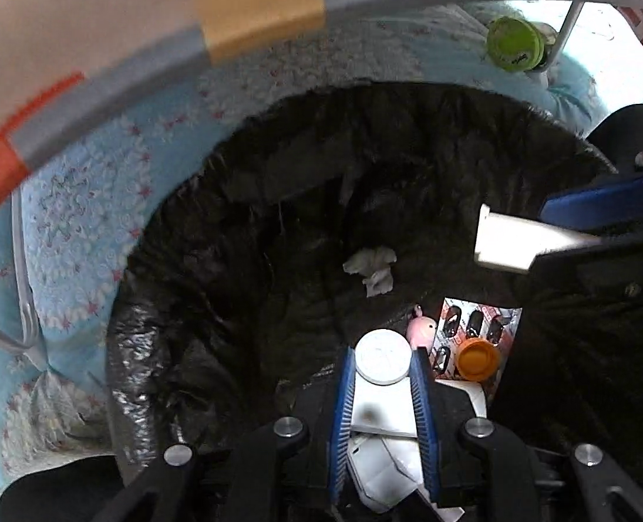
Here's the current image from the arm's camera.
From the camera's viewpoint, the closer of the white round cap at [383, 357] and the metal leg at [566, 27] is the white round cap.
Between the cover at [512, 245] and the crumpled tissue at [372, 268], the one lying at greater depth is the crumpled tissue.
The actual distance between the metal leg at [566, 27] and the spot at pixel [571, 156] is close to 30.5 centimetres.
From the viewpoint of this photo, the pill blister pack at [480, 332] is 22.4 centimetres away.
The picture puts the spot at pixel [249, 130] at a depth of 10.7 centimetres.
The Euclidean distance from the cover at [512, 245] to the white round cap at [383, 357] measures 6.1 centimetres.
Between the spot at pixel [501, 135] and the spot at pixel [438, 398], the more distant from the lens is the spot at pixel [501, 135].
